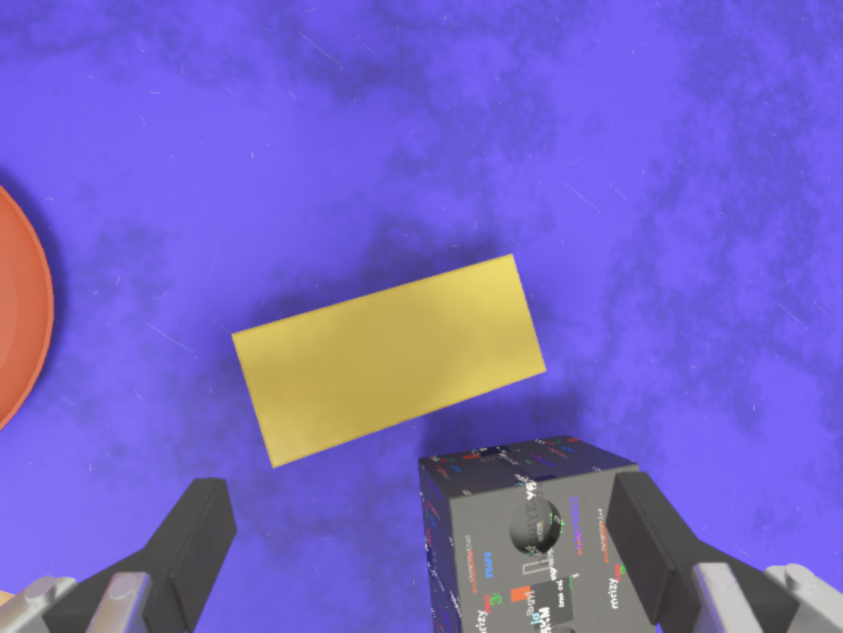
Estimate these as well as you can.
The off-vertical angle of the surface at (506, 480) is 1 degree.
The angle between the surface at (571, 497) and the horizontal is 0 degrees.
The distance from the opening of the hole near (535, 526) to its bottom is 0.3 inches.
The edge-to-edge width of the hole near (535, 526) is 0.9 inches.
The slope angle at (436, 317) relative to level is 0 degrees.
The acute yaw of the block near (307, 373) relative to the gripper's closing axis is 16 degrees.
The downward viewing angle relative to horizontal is 77 degrees.
